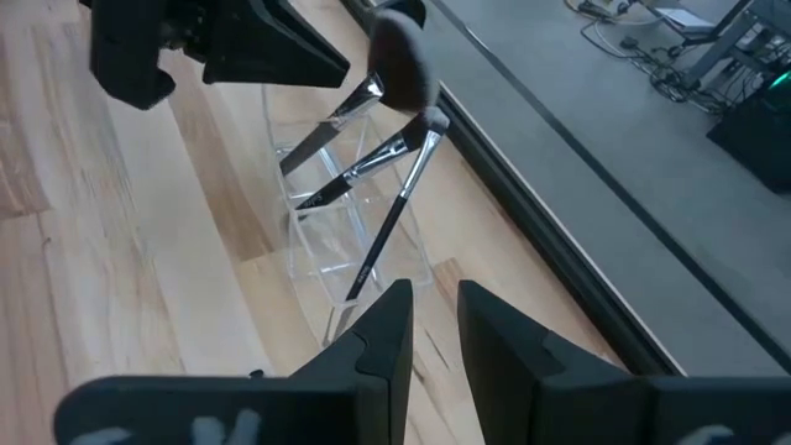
Current distance from fingertips to the slim black makeup brush at 399,84?
1. 29.8 cm
2. 97.0 cm
3. 53.8 cm
4. 16.5 cm
Answer: 4
